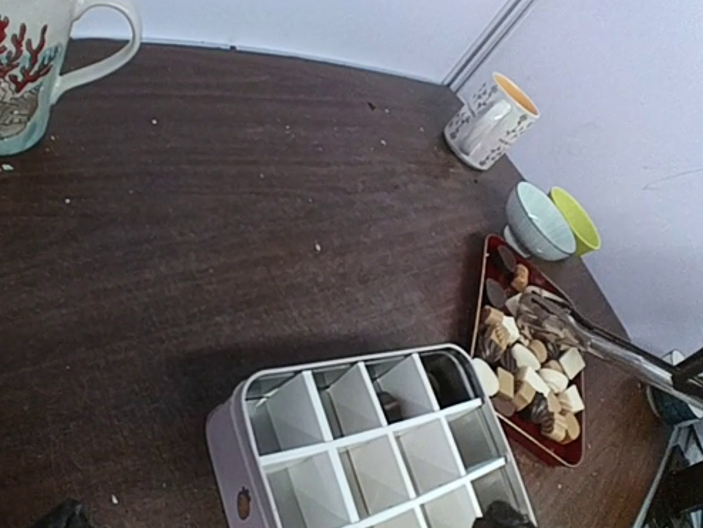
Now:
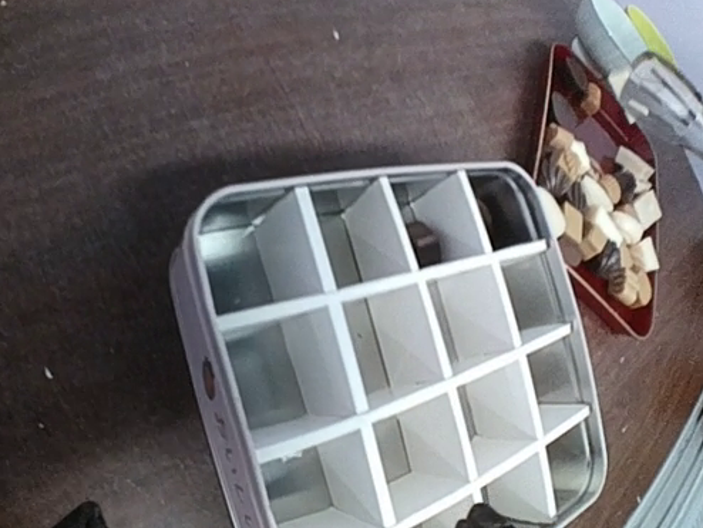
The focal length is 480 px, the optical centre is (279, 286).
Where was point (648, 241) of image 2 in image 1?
[573, 388]
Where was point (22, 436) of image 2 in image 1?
out of view
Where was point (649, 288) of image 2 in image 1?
[577, 425]
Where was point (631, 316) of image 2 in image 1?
[562, 450]
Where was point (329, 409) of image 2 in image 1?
[328, 524]
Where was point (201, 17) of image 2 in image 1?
[219, 232]
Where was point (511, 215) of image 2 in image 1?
[454, 382]
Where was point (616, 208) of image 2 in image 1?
[543, 366]
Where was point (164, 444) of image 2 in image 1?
out of view
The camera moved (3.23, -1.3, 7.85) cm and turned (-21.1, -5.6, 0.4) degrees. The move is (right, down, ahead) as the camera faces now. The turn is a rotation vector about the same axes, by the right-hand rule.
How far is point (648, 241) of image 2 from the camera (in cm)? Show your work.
Match in image 1: (573, 388)
Lens distortion: too large to triangulate
Depth ≈ 31.2 cm
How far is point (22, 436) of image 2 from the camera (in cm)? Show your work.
Match in image 1: out of view, so can't triangulate
Depth ≈ 16.8 cm
